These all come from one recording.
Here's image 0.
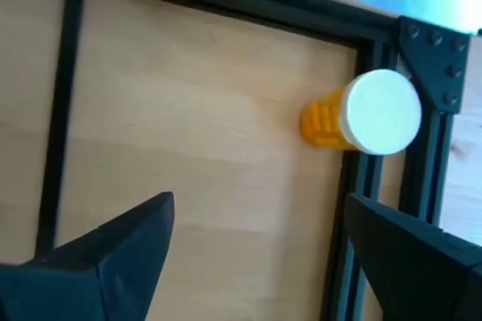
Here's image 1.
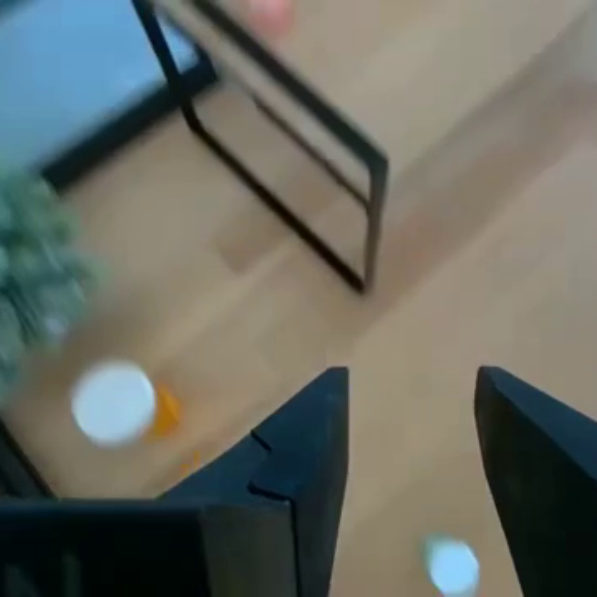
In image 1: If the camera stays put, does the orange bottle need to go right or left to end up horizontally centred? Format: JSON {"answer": "right"}
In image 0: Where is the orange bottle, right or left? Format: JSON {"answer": "right"}
